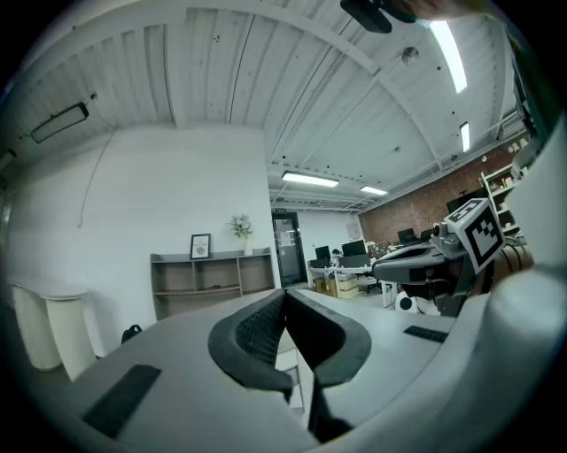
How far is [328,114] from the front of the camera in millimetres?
904

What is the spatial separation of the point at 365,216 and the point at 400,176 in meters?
1.750

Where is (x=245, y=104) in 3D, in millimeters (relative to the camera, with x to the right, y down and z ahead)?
(-269, -893, 761)

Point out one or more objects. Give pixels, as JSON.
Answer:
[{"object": "potted plant", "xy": [240, 226]}]

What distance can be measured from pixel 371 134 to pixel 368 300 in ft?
6.969

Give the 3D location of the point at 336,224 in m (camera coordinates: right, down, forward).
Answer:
(1.403, -0.054, 3.364)

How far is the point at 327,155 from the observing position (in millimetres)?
1442

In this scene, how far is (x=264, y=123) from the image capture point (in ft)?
3.129

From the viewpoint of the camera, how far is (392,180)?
2115 mm

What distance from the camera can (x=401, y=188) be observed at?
7.502 feet

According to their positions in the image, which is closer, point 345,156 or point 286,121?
point 286,121

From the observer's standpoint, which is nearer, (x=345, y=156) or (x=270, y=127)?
(x=270, y=127)

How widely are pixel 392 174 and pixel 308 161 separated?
1.647 meters

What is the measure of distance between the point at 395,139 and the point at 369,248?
134.5cm

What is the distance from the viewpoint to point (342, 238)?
3.363 meters

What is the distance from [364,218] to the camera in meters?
3.567

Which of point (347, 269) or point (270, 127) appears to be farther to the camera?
point (347, 269)

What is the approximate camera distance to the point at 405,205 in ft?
8.124
